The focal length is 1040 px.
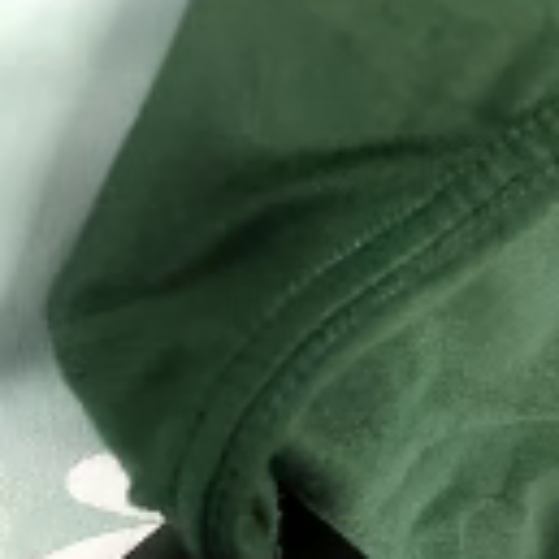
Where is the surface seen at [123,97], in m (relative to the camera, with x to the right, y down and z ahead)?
(-0.018, -0.021, 0.124)

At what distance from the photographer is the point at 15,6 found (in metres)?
0.112

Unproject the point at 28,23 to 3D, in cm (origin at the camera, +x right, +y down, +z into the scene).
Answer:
(-2.7, -2.7, 11.4)

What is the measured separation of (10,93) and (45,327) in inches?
1.32

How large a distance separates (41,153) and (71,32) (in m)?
0.015

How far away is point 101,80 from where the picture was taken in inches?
4.80

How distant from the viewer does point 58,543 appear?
16.2cm

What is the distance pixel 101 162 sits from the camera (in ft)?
0.419

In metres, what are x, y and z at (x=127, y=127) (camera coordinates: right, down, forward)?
(-0.018, -0.018, 0.127)

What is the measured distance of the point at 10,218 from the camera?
0.125 m

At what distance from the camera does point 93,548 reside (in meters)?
0.167

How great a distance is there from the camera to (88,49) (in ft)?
0.390

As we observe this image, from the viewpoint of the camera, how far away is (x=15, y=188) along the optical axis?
12.4 cm

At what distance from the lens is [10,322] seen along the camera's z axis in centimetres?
13.4
